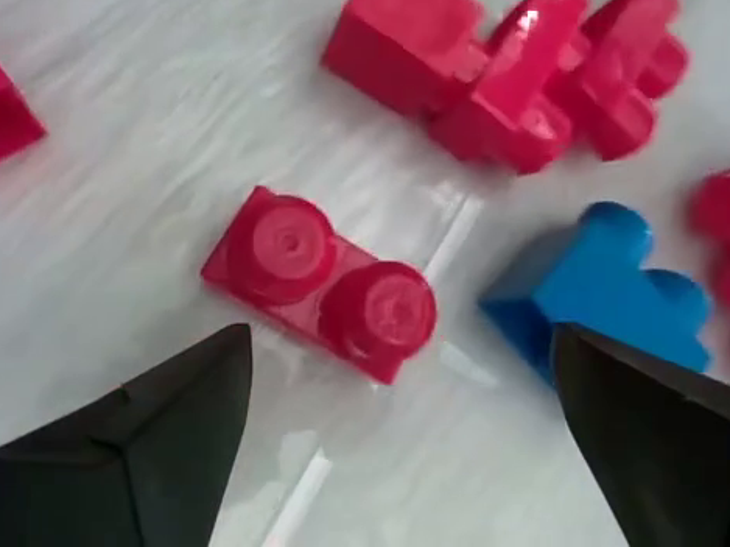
Input: Which way — left or right — should the gripper slide to line up with the two-stud red block @ 562,78?
[A] left
[B] right
Output: B
Input: Please indicate whether the blue block @ 576,281 is to the right or left of the gripper jaws in the image.
[A] right
[B] left
Output: A
Input: To move away from the two-stud red block @ 562,78, should the gripper go up or down in the image?
[A] up
[B] down
Output: B
Input: Which vertical direction in the frame gets the blue block @ 576,281 over to the two-stud red block @ 562,78?
[A] up
[B] down
Output: A
Input: Would a 3 centimeters forward shift leave the gripper's fingertips beyond the blue block @ 576,281?
[A] No
[B] Yes
Output: A
